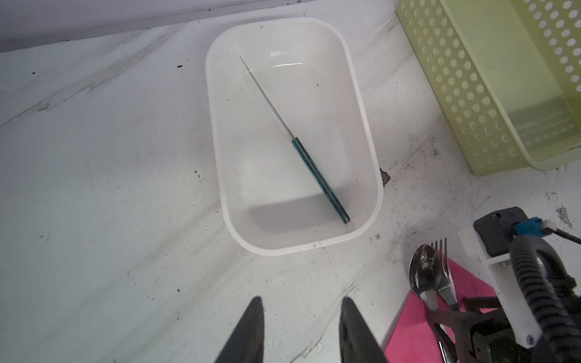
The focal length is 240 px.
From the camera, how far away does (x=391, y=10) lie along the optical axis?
0.359m

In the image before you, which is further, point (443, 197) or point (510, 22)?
point (510, 22)

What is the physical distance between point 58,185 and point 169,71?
0.189 meters

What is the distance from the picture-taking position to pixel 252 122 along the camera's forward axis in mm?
319

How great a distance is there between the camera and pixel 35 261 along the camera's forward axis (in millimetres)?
295

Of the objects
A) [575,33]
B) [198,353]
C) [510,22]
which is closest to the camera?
[198,353]

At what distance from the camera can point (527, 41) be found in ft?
1.136

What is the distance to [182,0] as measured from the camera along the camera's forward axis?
36.0cm

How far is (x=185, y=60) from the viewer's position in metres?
0.343

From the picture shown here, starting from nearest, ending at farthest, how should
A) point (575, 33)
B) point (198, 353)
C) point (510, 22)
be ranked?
point (198, 353) → point (575, 33) → point (510, 22)

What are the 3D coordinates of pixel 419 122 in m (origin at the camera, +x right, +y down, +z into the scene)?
(0.183, -0.078, 0.325)

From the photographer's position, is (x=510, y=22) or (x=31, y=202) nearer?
(x=31, y=202)

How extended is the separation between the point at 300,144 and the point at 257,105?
80 millimetres

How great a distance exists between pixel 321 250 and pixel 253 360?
0.225m

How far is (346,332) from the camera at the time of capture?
77 mm

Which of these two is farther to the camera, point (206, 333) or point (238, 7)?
point (238, 7)

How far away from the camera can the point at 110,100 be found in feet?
1.089

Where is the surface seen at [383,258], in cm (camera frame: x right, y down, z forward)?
(11.5, 8.8, 29.1)

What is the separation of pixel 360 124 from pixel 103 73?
0.350m

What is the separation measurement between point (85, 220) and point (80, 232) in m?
0.013

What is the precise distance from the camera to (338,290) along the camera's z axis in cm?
28.5

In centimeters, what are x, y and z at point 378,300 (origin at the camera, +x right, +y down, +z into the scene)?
(10.5, 13.2, 28.2)

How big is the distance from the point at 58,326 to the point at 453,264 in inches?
18.06
